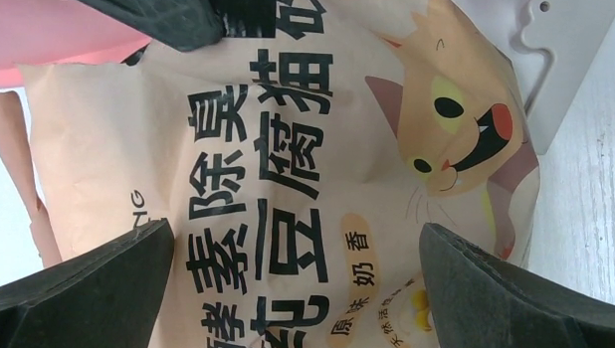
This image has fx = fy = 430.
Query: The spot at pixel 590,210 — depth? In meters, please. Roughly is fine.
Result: Around 0.24 m.
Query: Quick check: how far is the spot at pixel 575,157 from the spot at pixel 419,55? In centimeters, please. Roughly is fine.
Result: It comes to 14 cm.
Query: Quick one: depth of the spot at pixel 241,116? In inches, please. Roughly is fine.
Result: Depth: 5 in.
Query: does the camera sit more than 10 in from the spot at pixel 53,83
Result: No
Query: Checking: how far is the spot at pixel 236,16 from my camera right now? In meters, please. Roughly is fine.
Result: The spot at pixel 236,16 sits about 0.13 m away.
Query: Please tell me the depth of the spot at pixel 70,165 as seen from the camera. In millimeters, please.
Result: The camera is 156 mm from the spot at pixel 70,165.
